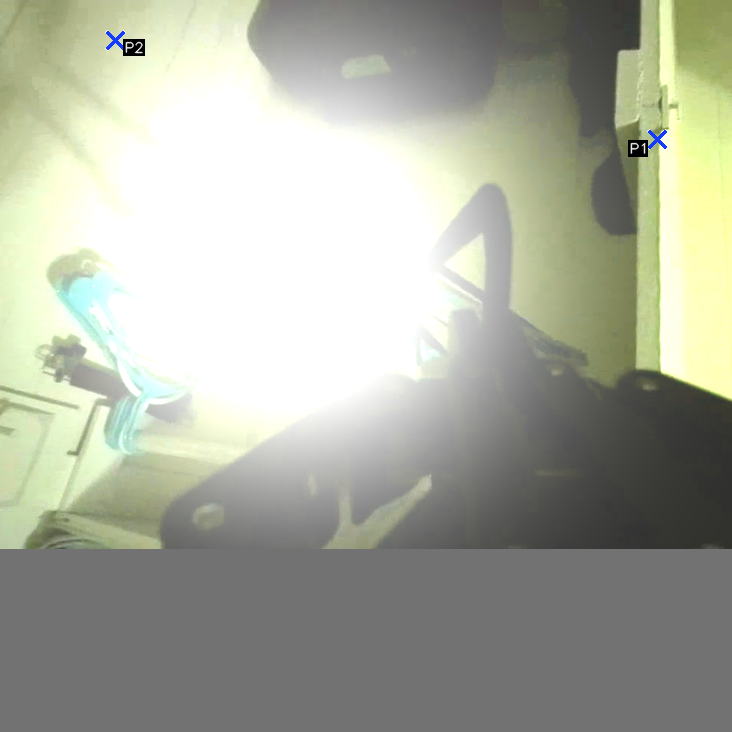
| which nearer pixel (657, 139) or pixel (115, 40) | Pixel (657, 139) |
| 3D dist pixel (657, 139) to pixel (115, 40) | 0.922 m |
